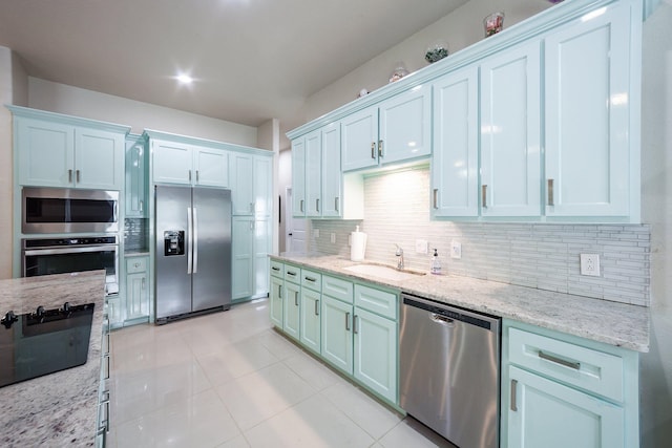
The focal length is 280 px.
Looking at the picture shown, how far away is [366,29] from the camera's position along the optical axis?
2.46m

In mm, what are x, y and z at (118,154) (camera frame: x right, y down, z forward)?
(-2560, -814, 3244)

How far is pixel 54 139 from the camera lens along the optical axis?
291 centimetres

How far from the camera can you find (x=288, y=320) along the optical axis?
114 inches

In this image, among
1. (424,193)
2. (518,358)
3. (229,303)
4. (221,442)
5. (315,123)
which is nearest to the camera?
(518,358)

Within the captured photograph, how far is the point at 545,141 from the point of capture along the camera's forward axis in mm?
1422

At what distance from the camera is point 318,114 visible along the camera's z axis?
12.1 feet

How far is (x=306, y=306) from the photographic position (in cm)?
263

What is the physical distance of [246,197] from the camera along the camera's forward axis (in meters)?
4.24

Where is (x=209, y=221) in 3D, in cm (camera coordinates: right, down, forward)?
(-170, -3, 371)

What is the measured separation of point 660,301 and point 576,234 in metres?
0.45

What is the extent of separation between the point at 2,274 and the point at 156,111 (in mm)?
2627

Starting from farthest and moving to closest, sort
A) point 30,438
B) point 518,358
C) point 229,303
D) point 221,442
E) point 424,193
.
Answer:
point 229,303 > point 424,193 > point 221,442 > point 518,358 > point 30,438

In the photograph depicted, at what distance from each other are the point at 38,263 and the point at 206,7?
9.68ft

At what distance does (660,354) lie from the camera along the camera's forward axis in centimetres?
136

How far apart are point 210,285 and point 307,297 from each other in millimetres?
1842

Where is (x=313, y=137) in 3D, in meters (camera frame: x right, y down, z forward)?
(-0.25, -0.94, 3.00)

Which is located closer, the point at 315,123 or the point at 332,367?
the point at 332,367

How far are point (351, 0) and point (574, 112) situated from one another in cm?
176

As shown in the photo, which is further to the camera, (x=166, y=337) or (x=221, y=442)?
(x=166, y=337)

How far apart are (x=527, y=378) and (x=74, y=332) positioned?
73.6 inches

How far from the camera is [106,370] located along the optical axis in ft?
5.31

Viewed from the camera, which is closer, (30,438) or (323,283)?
(30,438)
